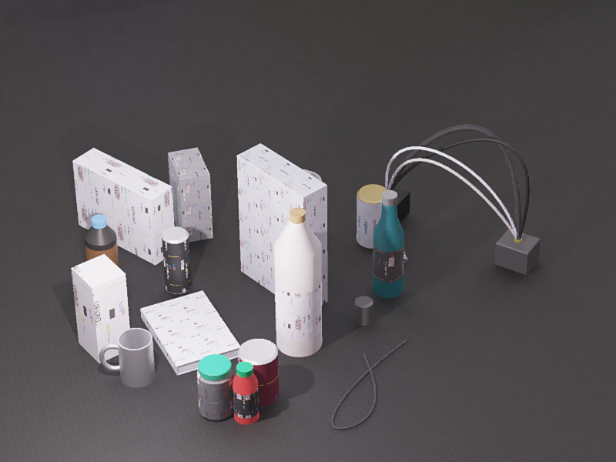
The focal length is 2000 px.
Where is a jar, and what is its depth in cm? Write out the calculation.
Position in the image: (215, 387)
Edge pixels: (214, 354), (216, 419)
Apparent size = sqrt((216 - 214)^2 + (419 - 354)^2) = 65 px
Physical size ≈ 12.3 cm
Depth = focal length * physical size / apparent size = 2000 * 12.3 / 65 = 378.5 cm
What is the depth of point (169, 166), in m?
4.12
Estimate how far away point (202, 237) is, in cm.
413.3
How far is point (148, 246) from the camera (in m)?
4.05
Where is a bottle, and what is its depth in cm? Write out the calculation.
Position in the image: (388, 249)
Edge pixels: (373, 243), (403, 244)
Apparent size = sqrt((403 - 373)^2 + (244 - 243)^2) = 30 px
Physical size ≈ 5.9 cm
Depth = focal length * physical size / apparent size = 2000 * 5.9 / 30 = 393.3 cm
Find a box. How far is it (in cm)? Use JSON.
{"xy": [124, 202], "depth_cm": 403.7}
